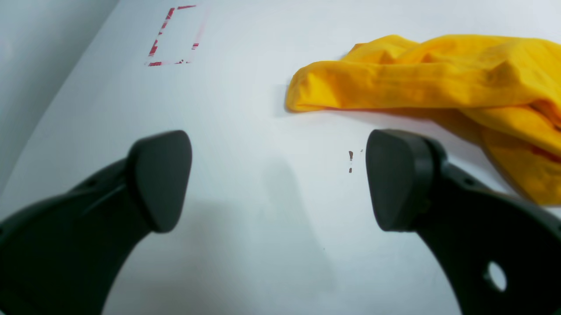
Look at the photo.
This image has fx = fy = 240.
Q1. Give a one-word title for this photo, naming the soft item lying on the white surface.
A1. Cloth

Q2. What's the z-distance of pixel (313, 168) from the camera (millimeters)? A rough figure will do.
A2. 238

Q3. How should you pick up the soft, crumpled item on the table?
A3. Pinch a raised fold gently

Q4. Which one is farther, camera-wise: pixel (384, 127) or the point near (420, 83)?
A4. pixel (384, 127)

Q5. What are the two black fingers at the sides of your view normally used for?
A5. They are used for gripping and picking up objects.

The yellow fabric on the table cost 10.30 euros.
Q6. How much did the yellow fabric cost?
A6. 10.30 euros

